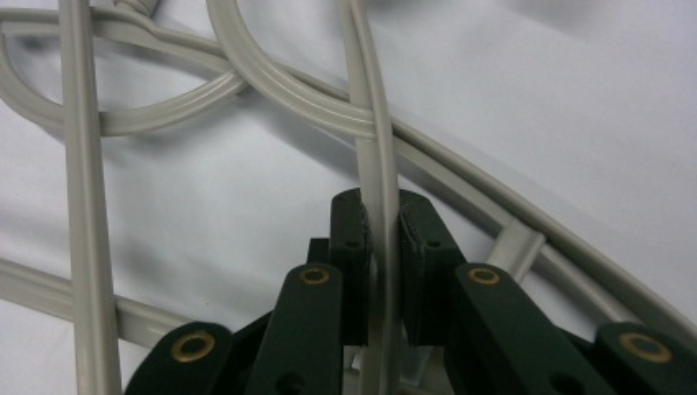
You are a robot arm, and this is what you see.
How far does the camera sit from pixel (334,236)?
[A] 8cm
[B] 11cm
A
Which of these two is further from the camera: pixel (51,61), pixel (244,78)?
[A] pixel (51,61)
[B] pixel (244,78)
A
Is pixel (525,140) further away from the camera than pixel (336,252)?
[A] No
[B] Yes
B
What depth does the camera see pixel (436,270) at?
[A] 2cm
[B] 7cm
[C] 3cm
B
